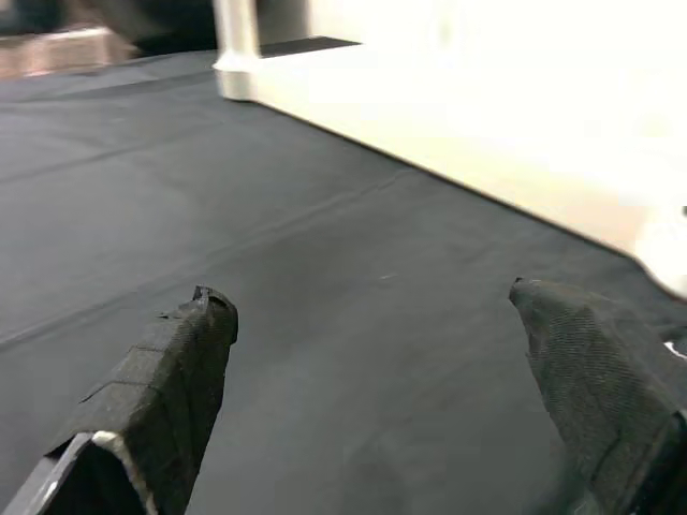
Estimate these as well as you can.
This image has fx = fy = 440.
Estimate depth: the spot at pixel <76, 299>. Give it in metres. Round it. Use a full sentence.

The camera is separated from the spot at pixel <76, 299> by 0.23 meters.

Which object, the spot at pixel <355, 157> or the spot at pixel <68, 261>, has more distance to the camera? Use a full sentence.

In this photo, of the spot at pixel <355, 157> and the spot at pixel <68, 261>, the more distant one is the spot at pixel <355, 157>.

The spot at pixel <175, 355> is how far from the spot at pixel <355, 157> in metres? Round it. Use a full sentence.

The direct distance between the spot at pixel <355, 157> and the spot at pixel <175, 355> works out to 0.33 meters.

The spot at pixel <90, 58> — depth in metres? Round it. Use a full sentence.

The camera is separated from the spot at pixel <90, 58> by 0.90 meters.

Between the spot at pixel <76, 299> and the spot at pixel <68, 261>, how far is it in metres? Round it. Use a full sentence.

A string stretched from the spot at pixel <68, 261> to the spot at pixel <76, 299> would measure 0.04 meters.

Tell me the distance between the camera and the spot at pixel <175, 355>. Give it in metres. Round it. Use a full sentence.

The range from the camera to the spot at pixel <175, 355> is 0.07 meters.

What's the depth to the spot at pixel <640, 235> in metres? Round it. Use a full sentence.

The distance from the camera to the spot at pixel <640, 235> is 0.25 meters.

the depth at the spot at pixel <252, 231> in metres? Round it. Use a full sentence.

Looking through the camera, the spot at pixel <252, 231> is about 0.29 meters away.

